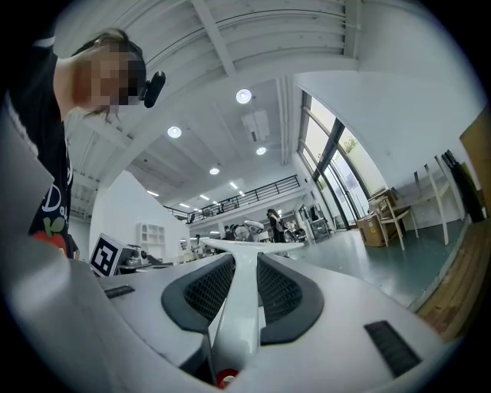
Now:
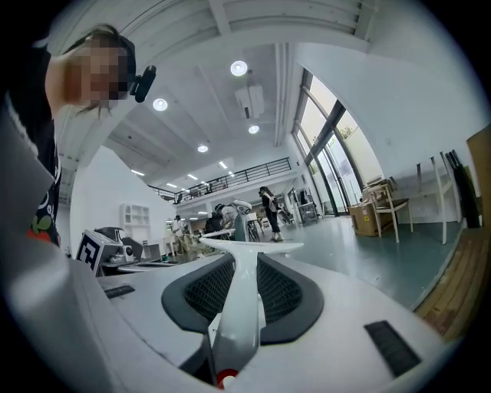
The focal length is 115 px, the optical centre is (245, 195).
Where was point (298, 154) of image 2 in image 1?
[306, 171]
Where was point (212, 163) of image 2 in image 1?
[223, 184]
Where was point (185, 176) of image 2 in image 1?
[197, 197]
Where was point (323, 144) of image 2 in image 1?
[328, 160]
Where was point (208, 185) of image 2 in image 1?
[220, 205]
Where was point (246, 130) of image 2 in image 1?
[254, 152]
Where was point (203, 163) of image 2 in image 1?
[215, 184]
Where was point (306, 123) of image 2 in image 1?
[310, 142]
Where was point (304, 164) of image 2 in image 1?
[312, 181]
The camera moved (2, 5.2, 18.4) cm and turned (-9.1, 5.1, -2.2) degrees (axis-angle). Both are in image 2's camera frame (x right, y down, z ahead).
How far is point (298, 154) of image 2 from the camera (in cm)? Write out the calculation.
In image 1: (306, 171)
Lens distortion: small
Corrected for the turn = (306, 171) rotated by (9.1, -5.1, 2.2) degrees = (297, 155)
Disparity in x = 297 - 298 = -1 px, too small to triangulate
Estimated depth: about 498.3 cm
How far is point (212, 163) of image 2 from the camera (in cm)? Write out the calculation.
In image 1: (223, 184)
Lens distortion: small
Corrected for the turn = (223, 184) rotated by (9.1, -5.1, 2.2) degrees = (212, 164)
Disparity in y = 164 - 163 = 1 px, too small to triangulate
Estimated depth: about 665.6 cm
